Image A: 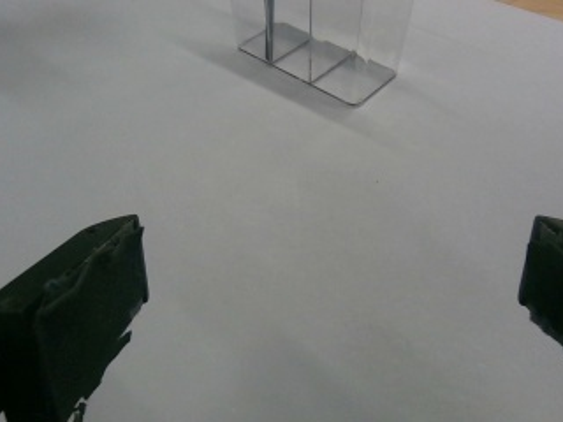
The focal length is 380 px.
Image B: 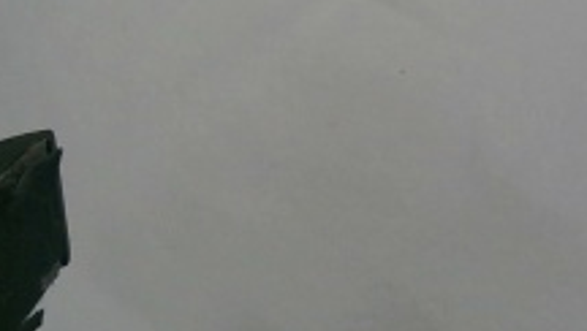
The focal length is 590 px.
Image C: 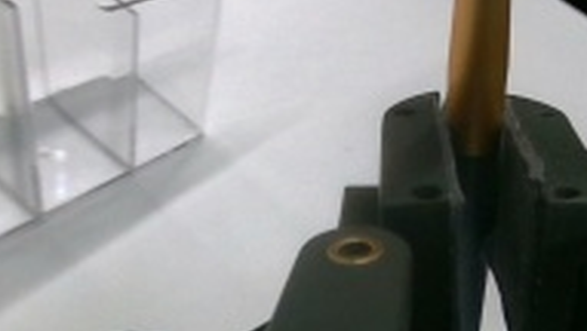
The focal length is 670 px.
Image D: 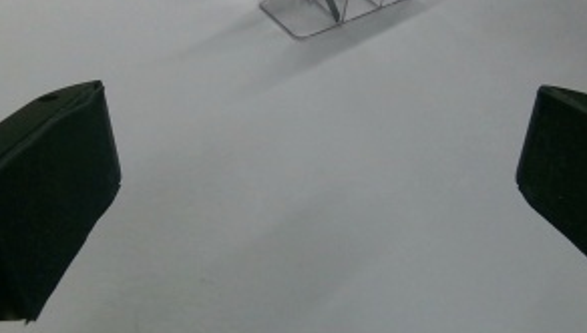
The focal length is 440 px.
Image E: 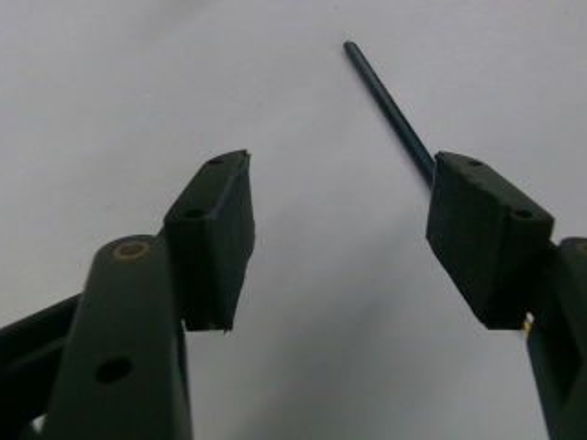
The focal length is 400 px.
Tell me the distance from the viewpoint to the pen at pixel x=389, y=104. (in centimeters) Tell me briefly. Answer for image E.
Close to 16.5 cm.
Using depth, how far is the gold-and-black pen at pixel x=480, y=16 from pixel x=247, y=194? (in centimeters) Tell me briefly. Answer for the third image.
About 22.1 cm, straight-line.
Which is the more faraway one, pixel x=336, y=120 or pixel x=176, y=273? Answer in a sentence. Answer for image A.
It's pixel x=336, y=120.
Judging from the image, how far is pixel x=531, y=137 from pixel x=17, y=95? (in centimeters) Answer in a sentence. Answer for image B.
The distance is about 19.6 cm.
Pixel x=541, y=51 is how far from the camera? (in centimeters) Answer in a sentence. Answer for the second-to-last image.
The camera is 34.0 cm from pixel x=541, y=51.
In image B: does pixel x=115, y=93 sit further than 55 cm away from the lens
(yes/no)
no
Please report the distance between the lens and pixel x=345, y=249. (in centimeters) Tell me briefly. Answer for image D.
Estimated at 22.4 cm.
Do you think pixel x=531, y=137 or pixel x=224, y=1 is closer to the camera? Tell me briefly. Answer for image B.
Should be pixel x=531, y=137.
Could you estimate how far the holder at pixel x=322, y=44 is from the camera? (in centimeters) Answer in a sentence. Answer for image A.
Its depth is about 25.5 cm.
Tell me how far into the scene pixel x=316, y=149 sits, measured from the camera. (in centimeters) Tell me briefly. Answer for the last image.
Around 16.5 cm.
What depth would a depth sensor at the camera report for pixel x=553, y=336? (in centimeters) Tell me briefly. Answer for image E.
Around 7.3 cm.
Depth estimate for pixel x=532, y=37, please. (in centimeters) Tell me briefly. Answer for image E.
16.9 cm.
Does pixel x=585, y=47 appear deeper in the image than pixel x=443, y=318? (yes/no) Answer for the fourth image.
yes
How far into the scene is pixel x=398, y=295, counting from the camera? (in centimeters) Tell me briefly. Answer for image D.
About 21.2 cm.
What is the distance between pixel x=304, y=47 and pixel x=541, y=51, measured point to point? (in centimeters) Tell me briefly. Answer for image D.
About 19.0 cm apart.
